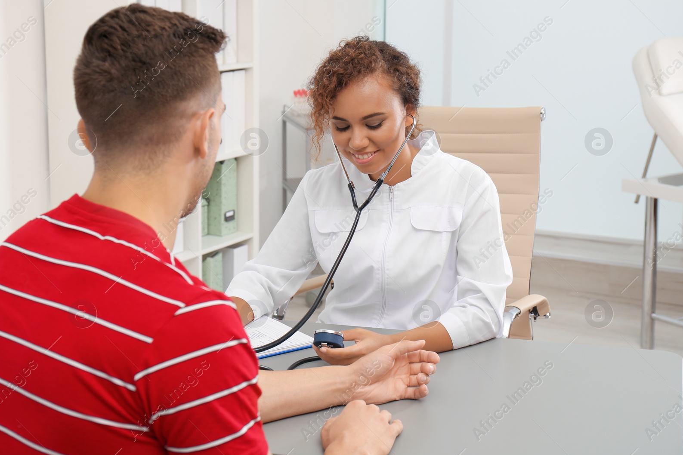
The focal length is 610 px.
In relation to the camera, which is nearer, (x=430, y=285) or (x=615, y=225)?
(x=430, y=285)

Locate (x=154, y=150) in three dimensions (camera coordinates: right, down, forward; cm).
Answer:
(-21, -9, 70)

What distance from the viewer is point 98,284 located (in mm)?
593

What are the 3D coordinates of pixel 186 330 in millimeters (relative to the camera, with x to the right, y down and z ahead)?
(-145, 96, 576)

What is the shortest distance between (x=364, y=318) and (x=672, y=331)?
6.46 feet

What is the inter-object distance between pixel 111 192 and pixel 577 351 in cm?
89

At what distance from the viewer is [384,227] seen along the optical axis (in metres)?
1.45

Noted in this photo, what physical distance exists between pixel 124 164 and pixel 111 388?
9.8 inches

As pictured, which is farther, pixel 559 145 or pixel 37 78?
pixel 559 145

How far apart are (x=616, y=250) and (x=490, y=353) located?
2.38m

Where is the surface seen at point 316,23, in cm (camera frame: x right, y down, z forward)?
(-13, -110, 331)

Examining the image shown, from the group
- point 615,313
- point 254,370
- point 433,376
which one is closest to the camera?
point 254,370

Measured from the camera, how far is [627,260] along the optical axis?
3181 millimetres

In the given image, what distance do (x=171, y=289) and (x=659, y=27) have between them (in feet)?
10.0

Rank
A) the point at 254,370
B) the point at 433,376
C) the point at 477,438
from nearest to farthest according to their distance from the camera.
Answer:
the point at 254,370 < the point at 477,438 < the point at 433,376

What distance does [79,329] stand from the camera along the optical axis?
587 mm

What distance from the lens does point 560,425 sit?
0.91 m

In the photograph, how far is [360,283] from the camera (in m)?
1.46

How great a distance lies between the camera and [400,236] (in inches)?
56.3

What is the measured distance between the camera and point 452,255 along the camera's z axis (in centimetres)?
144

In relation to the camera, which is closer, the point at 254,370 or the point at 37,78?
the point at 254,370

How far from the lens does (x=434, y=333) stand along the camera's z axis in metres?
1.17

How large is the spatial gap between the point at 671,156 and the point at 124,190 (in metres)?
3.00
